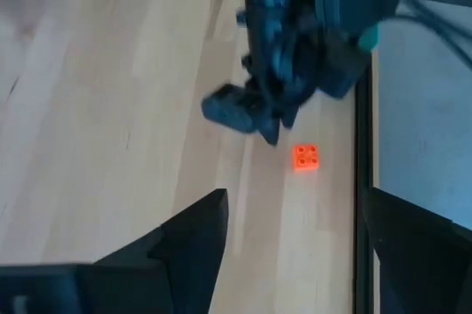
Q1. side-to-side offset of the orange block from fingertips
(Unit: cm) Answer in a sentence.
A1. That's 3.4 cm to the right.

Q2. From the tips of the fingers, how far forward along the approach axis is the orange block (cm)? Answer in a sentence.
A2. That'd be 27.2 cm.

